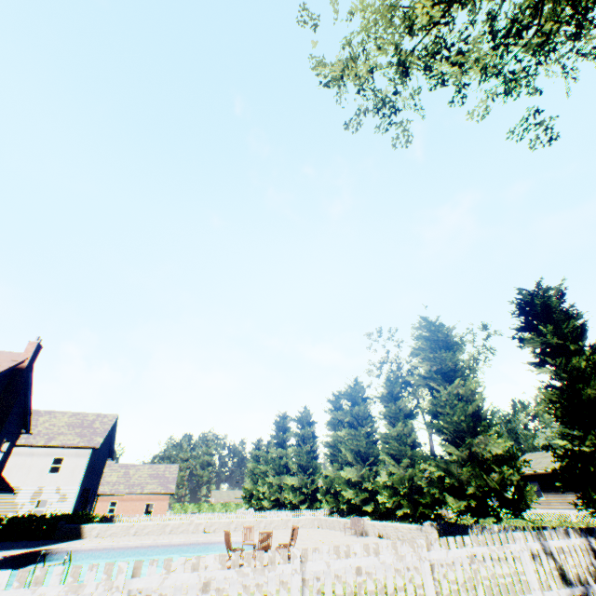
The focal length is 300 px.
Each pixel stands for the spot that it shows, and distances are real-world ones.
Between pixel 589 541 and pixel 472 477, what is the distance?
10.5 m

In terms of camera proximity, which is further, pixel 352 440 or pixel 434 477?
pixel 352 440

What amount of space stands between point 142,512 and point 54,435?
22.3 m

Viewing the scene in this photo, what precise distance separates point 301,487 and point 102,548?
20415mm

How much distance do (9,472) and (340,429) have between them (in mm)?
31663

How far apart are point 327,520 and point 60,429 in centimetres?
2946

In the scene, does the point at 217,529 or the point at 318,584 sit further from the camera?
the point at 217,529

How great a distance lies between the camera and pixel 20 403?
22.4m

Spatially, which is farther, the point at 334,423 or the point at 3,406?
the point at 334,423

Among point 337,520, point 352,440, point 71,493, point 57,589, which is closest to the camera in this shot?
point 57,589

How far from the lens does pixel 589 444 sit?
1278 centimetres

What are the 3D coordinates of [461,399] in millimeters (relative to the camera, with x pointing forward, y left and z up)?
(18891, -10360, -6405)

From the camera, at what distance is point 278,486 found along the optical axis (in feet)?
133

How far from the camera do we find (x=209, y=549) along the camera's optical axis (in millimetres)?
19656

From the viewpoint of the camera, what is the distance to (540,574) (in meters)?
6.47

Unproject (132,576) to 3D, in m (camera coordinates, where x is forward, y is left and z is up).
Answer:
(4.35, 2.41, -4.07)

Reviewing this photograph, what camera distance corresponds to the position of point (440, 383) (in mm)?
20031

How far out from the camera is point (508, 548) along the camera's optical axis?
21.3 ft

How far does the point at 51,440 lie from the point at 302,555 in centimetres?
3702

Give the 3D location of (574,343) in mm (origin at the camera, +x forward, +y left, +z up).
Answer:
(14477, -13413, -2194)

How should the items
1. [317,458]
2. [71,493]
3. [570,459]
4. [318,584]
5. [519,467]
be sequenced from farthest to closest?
[317,458] → [71,493] → [519,467] → [570,459] → [318,584]

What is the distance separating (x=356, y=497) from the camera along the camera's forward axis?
78.3 ft

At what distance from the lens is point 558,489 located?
30328 mm
